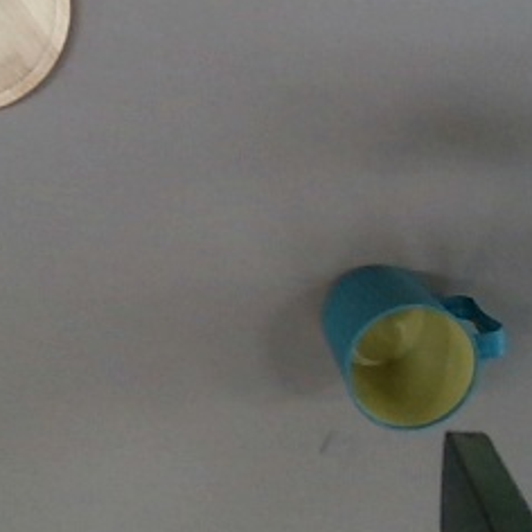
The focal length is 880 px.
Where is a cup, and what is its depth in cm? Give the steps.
Location: (409, 350)
Edge pixels: (331, 286), (466, 395)
Apparent size = √((466 − 331)² + (395 − 286)²) = 174 px
Real size ≈ 11.5 cm
Depth = focal length × real size ÷ apparent size = 880 × 11.5 ÷ 174 = 58.2 cm
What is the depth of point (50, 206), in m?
0.591
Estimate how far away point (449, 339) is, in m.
0.558
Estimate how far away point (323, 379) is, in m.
0.628
